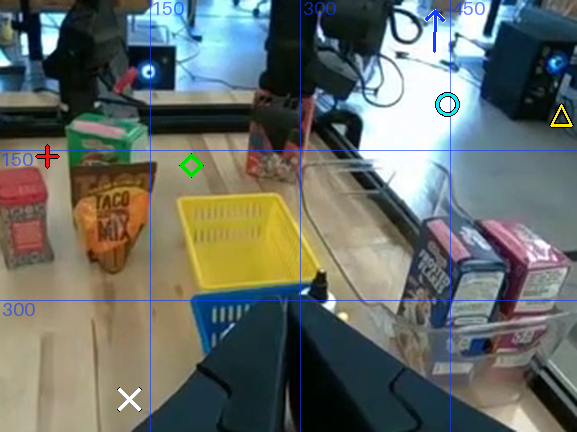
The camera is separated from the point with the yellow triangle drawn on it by 3415 millimetres.
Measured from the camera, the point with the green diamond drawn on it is 789 millimetres away.
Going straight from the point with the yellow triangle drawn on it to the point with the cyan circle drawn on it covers 622 millimetres.
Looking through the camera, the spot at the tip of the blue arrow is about 5135 millimetres away.
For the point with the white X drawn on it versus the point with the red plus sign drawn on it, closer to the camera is the point with the white X drawn on it.
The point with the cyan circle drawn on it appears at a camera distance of 3602 millimetres.
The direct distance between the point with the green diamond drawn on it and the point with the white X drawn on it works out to 408 millimetres.
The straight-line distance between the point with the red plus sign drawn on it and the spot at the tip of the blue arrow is 4933 millimetres.
